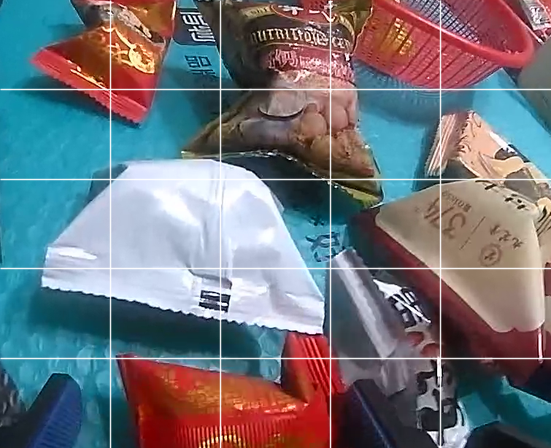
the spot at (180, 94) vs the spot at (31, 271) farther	the spot at (180, 94)
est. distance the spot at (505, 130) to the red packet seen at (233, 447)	28.3 centimetres
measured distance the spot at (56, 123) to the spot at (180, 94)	5.7 centimetres
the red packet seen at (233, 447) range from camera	9.3 centimetres
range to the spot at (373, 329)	13.2 centimetres
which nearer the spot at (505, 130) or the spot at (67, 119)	the spot at (67, 119)
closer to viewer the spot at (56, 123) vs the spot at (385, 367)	the spot at (385, 367)
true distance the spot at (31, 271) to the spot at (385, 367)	11.4 centimetres
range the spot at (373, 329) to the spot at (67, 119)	13.9 centimetres
